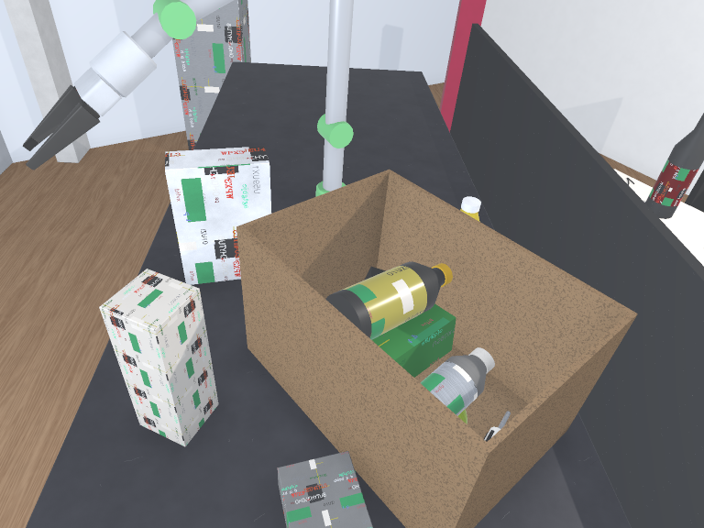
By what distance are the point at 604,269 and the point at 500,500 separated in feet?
1.638

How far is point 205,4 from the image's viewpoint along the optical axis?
0.743 metres

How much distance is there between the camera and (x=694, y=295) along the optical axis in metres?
0.689

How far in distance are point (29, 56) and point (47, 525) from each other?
2511 millimetres

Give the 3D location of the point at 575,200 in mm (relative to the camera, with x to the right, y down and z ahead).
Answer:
(449, -128, 1009)

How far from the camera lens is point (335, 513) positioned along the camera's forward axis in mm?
524

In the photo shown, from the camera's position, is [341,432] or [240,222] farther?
[240,222]

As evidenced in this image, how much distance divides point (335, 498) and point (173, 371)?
221mm

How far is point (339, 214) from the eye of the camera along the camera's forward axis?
2.331 ft

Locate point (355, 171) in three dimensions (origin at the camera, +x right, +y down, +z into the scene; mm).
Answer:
(7, -219, 1187)

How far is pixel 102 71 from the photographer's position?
2.355 ft

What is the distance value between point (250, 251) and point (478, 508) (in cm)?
37.6

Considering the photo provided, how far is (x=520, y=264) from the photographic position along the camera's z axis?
0.617 meters

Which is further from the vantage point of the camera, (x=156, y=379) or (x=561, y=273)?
(x=561, y=273)

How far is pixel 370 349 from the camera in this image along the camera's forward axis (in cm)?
46.9

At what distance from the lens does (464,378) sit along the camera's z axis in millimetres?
560
